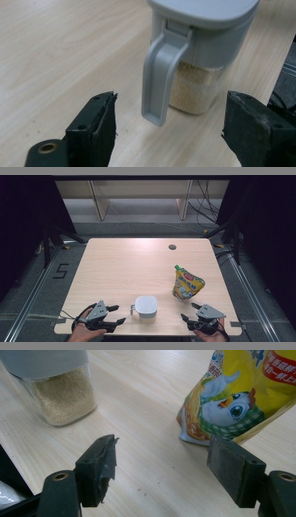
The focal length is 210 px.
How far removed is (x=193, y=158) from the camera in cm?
18.6

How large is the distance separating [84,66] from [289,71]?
1.276 metres

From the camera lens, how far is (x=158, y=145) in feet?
0.638

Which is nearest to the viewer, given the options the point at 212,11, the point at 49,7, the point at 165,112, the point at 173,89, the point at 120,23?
the point at 212,11

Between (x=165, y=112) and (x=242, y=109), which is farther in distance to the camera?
(x=165, y=112)

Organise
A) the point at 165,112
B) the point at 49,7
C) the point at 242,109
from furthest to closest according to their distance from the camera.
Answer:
the point at 49,7
the point at 165,112
the point at 242,109

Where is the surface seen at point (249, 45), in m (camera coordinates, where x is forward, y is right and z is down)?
(0.295, 0.144, -0.054)

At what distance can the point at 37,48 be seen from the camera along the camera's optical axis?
280mm

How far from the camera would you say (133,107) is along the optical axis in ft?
0.729

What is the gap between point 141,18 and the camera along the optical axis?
0.335 m

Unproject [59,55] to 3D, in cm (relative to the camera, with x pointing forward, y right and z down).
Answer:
(27.3, -11.2, -3.5)

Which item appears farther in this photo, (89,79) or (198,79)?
(89,79)

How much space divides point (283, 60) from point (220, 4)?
0.192 meters

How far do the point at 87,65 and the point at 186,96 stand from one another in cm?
13.3

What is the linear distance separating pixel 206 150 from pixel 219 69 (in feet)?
0.253

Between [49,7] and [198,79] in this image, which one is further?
[49,7]

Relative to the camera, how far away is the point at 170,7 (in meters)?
0.136

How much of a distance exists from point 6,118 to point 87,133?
0.609ft

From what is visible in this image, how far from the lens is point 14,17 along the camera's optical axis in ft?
1.081

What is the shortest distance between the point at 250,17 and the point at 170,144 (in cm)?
12.5

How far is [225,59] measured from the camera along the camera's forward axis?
0.532 feet

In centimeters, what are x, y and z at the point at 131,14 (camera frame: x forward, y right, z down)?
(34.2, -2.6, -11.1)

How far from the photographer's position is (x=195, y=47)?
0.501 feet
